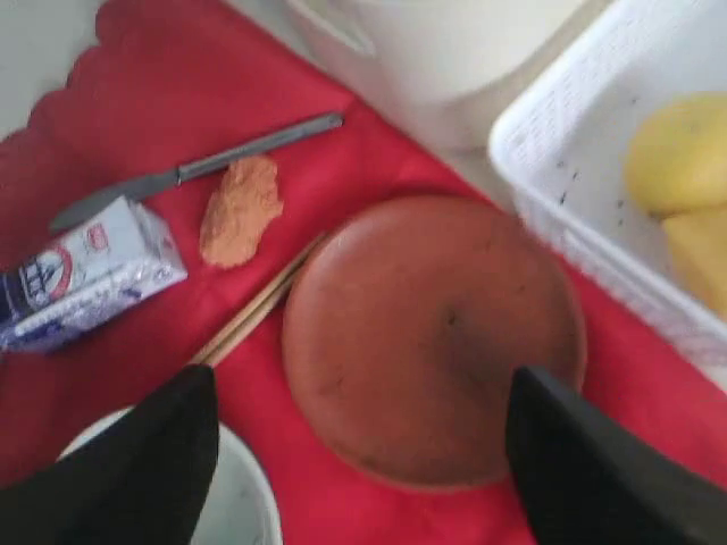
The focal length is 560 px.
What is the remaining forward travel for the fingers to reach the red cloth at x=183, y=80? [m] about 0.289 meters
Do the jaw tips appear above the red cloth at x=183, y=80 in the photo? nope
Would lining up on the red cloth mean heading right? nope
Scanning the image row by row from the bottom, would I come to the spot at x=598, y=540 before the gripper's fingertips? yep
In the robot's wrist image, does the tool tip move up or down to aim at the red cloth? up
